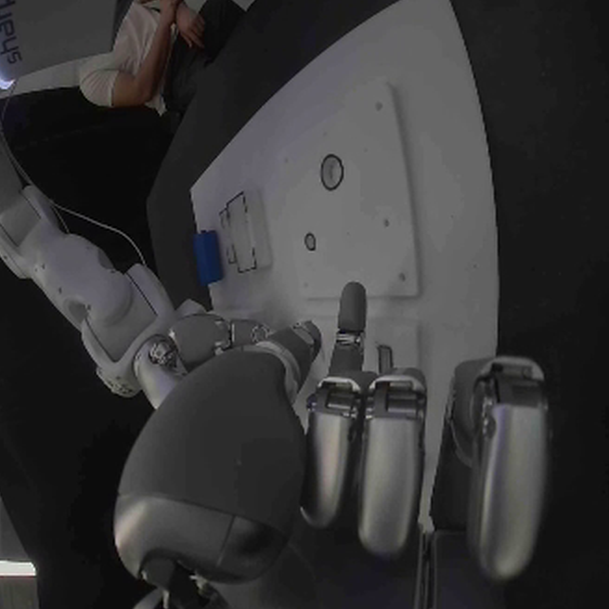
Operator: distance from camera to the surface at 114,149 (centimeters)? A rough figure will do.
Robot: 90 centimeters.
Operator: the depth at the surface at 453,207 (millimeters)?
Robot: 136 millimeters.
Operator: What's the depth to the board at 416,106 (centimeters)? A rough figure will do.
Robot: 14 centimeters.
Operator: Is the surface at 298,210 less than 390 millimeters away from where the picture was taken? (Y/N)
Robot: Y.
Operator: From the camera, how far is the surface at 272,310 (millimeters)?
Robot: 279 millimeters.
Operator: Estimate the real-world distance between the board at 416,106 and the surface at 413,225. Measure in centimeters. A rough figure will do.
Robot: 6 centimeters.
